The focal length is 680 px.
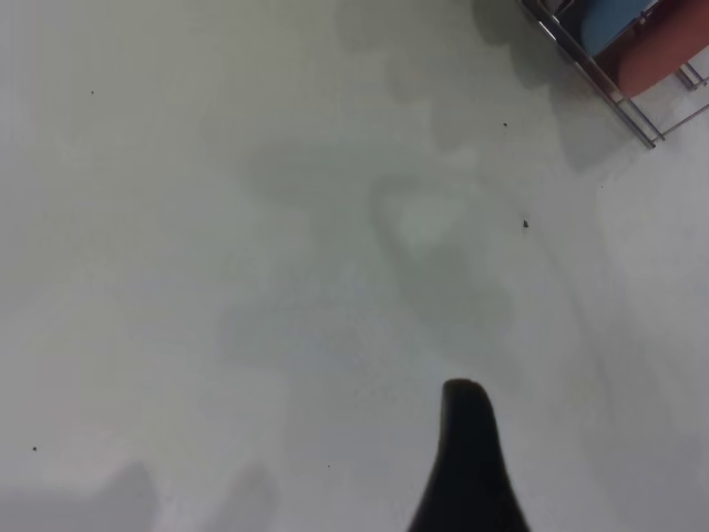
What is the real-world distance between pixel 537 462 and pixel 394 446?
0.083 m

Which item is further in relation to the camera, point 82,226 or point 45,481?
point 82,226

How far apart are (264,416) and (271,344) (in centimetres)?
3.2

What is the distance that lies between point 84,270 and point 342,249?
0.391ft

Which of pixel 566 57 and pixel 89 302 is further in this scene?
pixel 566 57

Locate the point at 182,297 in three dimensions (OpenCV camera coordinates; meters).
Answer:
(-0.078, 0.010, 0.294)

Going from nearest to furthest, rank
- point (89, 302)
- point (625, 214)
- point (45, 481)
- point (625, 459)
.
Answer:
point (45, 481) → point (89, 302) → point (625, 459) → point (625, 214)

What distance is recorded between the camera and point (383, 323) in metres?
0.335

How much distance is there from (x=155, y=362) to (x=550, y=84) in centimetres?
31.1

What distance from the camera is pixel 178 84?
1.067 feet

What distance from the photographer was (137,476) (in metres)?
0.265

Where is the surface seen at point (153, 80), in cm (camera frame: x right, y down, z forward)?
(-9.8, -9.1, 32.0)

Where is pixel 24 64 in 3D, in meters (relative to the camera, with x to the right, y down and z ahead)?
(-0.145, -0.090, 0.295)

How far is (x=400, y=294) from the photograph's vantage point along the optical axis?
1.130 ft

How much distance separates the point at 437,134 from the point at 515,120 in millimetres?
63

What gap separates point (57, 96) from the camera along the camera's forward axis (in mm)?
297

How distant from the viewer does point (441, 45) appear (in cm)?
41.2

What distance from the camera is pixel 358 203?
1.150 feet

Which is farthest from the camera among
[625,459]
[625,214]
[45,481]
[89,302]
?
[625,214]

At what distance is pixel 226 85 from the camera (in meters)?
0.337

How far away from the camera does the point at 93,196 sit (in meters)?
0.291

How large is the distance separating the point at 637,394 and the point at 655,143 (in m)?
0.185

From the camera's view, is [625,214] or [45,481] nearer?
[45,481]
